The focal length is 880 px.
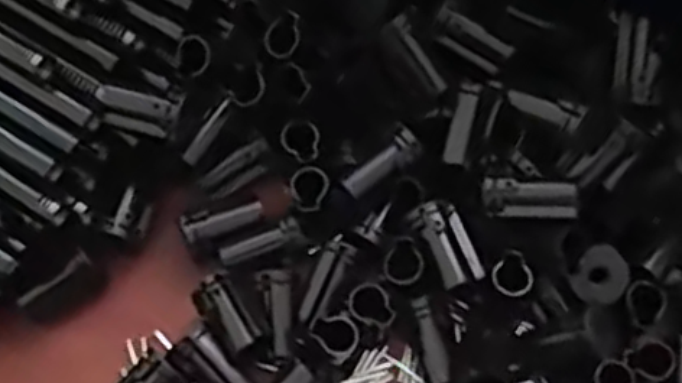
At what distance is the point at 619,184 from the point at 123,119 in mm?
201

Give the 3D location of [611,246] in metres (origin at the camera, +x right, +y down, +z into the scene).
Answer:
(0.103, 0.021, 0.336)

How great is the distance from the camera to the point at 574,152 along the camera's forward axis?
35.2cm

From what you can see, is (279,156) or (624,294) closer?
(624,294)

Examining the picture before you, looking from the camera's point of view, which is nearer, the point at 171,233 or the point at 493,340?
the point at 493,340

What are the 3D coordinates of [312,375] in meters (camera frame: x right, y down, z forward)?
(-0.011, 0.072, 0.346)

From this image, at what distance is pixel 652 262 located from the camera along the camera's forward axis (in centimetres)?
33.8

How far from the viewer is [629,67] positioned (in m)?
0.339

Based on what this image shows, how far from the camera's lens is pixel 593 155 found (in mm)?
347

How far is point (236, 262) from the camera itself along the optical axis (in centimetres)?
36.0

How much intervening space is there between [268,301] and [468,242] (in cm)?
8.2

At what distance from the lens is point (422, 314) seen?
1.129 ft

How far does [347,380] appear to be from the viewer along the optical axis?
1.166ft

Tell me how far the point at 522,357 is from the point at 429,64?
0.125 meters

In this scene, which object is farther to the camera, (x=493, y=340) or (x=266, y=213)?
(x=266, y=213)

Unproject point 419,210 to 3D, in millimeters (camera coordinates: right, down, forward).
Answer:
(31, 7, 345)

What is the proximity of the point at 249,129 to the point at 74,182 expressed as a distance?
7.6 centimetres

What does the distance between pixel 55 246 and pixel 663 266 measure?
0.789 feet

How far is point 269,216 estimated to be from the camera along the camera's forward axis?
1.227ft

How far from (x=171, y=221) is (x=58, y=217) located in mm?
51

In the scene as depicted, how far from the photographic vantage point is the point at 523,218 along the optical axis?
341 millimetres
